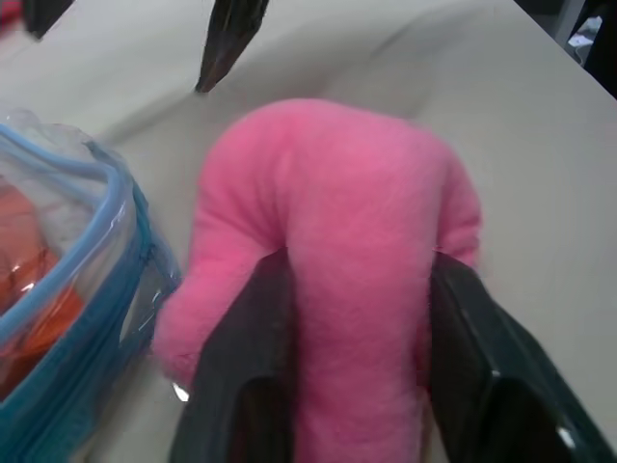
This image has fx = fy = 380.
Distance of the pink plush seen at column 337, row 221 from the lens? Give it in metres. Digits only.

0.074

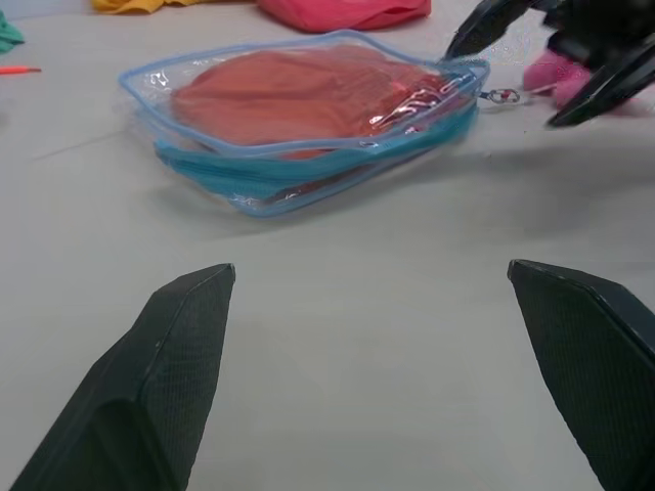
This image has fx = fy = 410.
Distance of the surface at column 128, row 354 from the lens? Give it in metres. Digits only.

0.062

